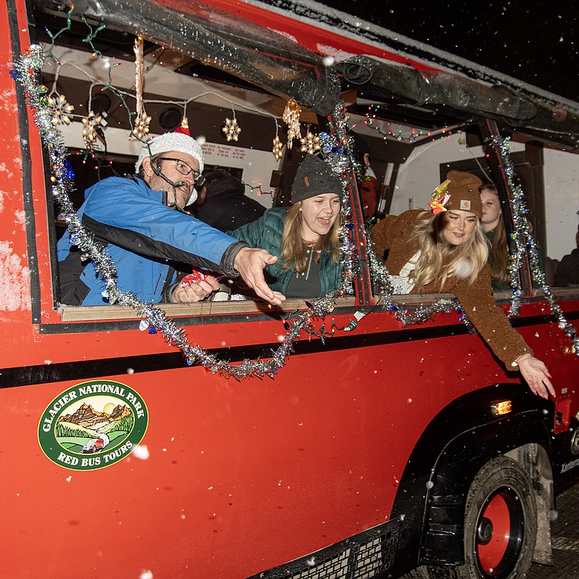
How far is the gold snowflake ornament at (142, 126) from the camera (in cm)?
350.6
